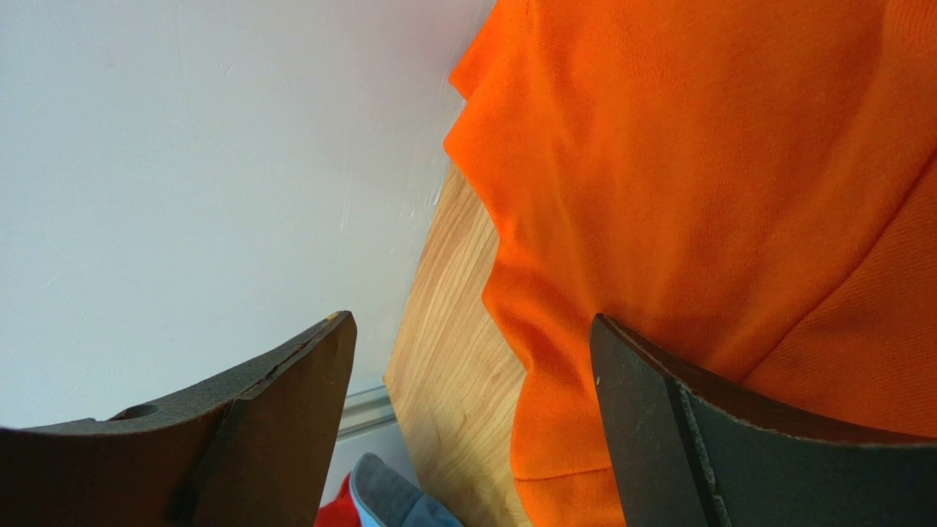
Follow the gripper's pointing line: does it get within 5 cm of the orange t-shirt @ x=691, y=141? No.
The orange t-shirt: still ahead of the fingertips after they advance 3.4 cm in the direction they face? No.
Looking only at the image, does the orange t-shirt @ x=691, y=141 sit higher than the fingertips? Yes.
